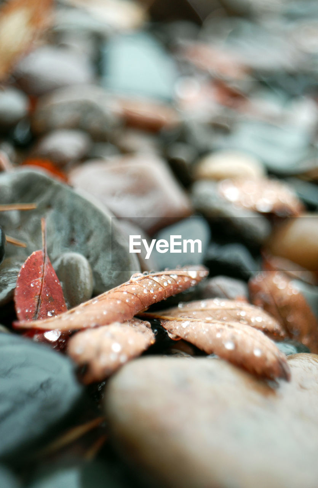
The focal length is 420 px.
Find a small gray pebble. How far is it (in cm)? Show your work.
Pixel: (74, 277)
Edge pixels: (68, 252), (80, 303)
Span in the image = sqrt((80 - 68)^2 + (303 - 252)^2) = 52 px
Actual span: about 1.4 cm
Distance = focal length * actual span / span in the image = 420 * 1.4 / 52 = 11.3 cm
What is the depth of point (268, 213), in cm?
19.4
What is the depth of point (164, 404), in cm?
8.1
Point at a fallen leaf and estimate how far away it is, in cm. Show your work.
Pixel: (123, 300)
Edge pixels: (17, 327), (206, 270)
Span in the image = sqrt((206 - 17)^2 + (327 - 270)^2) = 197 px
Actual span: about 4.7 cm
Distance = focal length * actual span / span in the image = 420 * 4.7 / 197 = 10.0 cm
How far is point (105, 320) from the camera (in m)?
0.09
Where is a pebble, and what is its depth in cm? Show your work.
Pixel: (135, 189)
Edge pixels: (75, 169), (190, 210)
Span in the image = sqrt((190 - 75)^2 + (210 - 169)^2) = 122 px
Actual span: about 5.1 cm
Distance = focal length * actual span / span in the image = 420 * 5.1 / 122 = 17.6 cm
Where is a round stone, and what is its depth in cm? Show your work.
Pixel: (51, 70)
Edge pixels: (15, 73), (90, 66)
Span in the image = sqrt((90 - 15)^2 + (73 - 66)^2) = 75 px
Actual span: about 4.8 cm
Distance = focal length * actual span / span in the image = 420 * 4.8 / 75 = 26.9 cm
